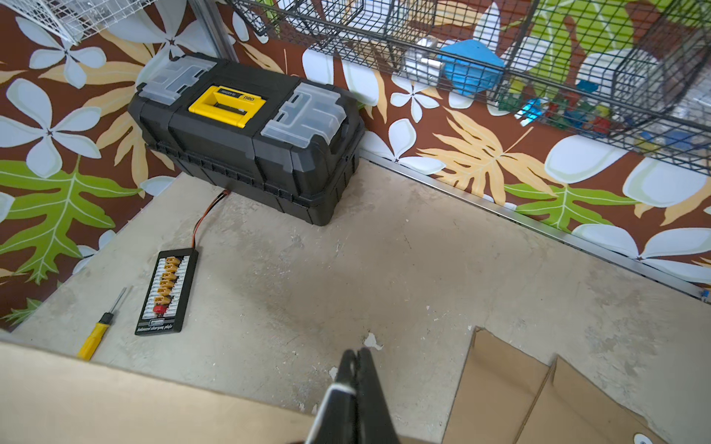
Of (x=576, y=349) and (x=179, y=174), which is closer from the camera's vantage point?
(x=576, y=349)

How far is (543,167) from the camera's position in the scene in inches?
17.29

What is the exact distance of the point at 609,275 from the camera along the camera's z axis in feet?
1.46

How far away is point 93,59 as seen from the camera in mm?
435

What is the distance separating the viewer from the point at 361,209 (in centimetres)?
53.2

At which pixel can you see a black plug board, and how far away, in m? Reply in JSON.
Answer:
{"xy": [167, 295], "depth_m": 0.442}

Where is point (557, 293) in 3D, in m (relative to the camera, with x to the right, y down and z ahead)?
(0.356, 0.118, 0.435)

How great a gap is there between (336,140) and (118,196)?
1.676 feet

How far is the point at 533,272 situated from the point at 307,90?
50.7 centimetres

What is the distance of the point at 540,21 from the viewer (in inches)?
11.98

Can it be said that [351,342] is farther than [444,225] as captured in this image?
No

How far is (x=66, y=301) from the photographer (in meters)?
0.46

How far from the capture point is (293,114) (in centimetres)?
40.4

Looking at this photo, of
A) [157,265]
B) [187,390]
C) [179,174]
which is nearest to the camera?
[187,390]

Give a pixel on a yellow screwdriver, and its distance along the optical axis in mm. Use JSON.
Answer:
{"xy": [97, 337], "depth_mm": 421}

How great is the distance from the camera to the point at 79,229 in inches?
20.07

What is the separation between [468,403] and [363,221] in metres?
0.33

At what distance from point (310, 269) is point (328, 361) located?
0.489ft

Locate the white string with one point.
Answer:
(341, 387)

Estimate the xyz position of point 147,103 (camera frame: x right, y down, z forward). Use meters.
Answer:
(-0.363, -0.194, 0.438)
